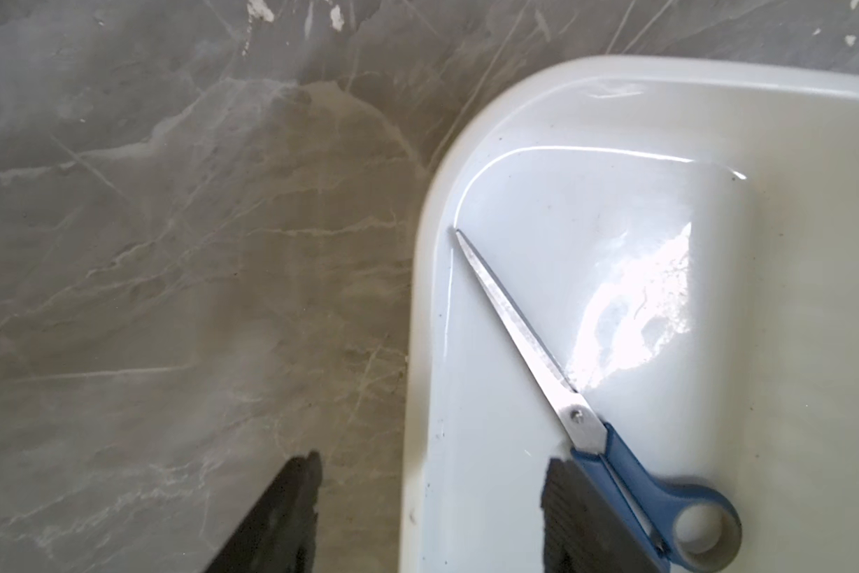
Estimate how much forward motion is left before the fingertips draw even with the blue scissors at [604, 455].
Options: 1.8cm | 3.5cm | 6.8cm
6.8cm
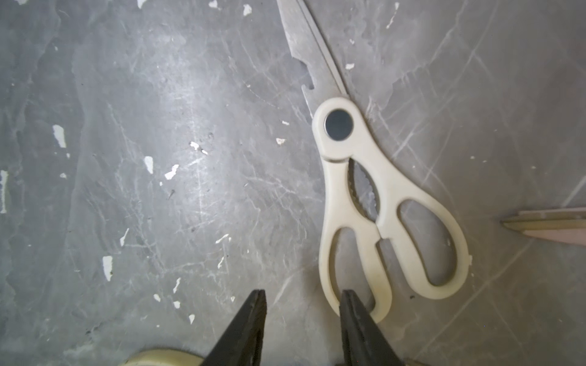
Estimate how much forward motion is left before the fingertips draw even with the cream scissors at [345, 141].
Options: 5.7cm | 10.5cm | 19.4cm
5.7cm
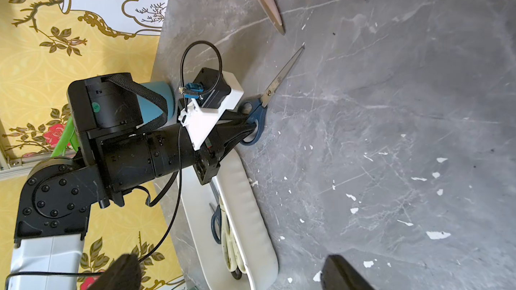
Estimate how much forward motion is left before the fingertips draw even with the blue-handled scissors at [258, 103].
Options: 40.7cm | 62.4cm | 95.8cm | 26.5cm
26.5cm
